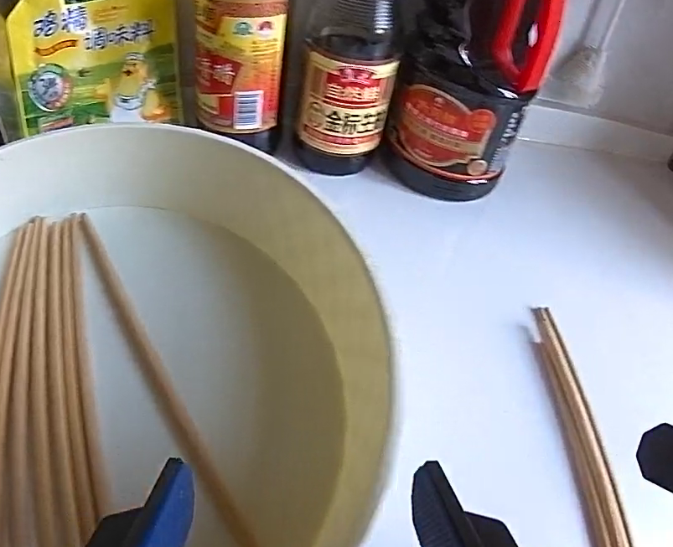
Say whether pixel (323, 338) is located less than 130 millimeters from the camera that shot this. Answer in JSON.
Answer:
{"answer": false}
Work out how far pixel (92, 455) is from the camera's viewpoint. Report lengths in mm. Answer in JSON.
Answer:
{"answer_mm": 200}
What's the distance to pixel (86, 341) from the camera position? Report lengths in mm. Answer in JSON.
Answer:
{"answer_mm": 238}
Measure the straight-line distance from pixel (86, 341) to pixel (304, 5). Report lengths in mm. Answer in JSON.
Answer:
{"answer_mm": 255}
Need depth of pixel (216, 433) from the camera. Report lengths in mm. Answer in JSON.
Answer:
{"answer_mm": 222}
